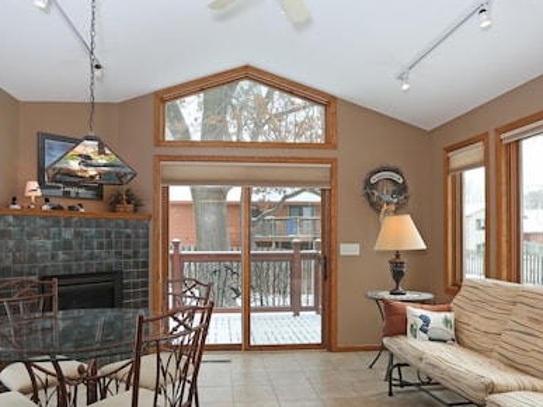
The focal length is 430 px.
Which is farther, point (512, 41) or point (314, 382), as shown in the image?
point (314, 382)

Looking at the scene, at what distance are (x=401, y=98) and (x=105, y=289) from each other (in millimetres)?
3547

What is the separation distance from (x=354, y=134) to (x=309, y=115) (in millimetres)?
542

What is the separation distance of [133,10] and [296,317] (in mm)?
3487

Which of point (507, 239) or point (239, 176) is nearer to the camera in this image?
point (507, 239)

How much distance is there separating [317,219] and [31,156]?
120 inches

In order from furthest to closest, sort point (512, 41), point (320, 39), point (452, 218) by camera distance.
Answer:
1. point (452, 218)
2. point (320, 39)
3. point (512, 41)

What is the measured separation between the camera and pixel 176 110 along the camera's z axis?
4.69m

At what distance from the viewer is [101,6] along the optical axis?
298cm

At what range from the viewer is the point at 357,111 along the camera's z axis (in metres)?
4.89

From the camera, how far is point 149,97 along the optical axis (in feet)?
15.1

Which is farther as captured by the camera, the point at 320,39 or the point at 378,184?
the point at 378,184

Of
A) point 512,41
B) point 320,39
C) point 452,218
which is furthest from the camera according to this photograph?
point 452,218

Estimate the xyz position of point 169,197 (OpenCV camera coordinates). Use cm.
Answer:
(-114, -6, 468)

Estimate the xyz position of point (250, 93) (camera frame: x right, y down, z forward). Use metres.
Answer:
(-0.24, -1.21, 4.80)

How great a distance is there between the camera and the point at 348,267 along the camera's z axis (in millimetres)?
4756

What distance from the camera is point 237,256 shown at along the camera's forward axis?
15.7 feet

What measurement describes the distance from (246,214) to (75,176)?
2590 mm

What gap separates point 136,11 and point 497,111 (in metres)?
3.11

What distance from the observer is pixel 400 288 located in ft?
15.0

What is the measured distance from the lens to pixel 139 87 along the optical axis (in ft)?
14.4

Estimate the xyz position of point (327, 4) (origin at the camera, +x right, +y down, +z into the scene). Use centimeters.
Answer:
(39, -141, 315)

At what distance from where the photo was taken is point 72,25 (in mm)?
3084
